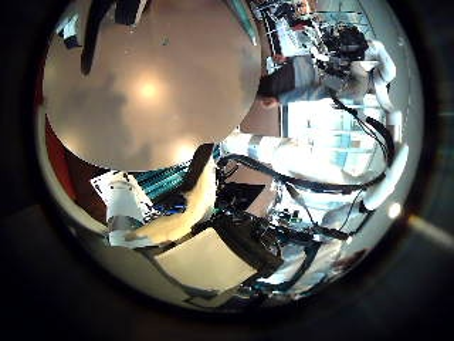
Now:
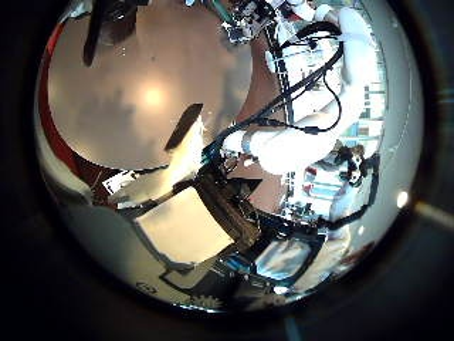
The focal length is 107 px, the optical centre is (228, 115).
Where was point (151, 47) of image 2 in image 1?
[164, 31]
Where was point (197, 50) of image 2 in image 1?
[213, 44]
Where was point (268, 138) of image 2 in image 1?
[278, 145]
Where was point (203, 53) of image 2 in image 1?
[218, 48]
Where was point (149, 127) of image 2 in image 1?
[151, 123]
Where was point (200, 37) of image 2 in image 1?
[216, 32]
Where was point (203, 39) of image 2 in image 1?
[219, 34]
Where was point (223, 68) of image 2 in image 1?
[235, 68]
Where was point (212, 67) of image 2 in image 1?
[225, 65]
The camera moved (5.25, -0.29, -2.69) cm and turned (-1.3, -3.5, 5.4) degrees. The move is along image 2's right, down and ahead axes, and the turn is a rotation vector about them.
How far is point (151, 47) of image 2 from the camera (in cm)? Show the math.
In image 1: (164, 31)
Lens distortion: too large to triangulate
Depth: about 22.0 cm
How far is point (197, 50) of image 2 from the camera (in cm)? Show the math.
In image 1: (213, 44)
Lens distortion: too large to triangulate
Depth: about 32.1 cm
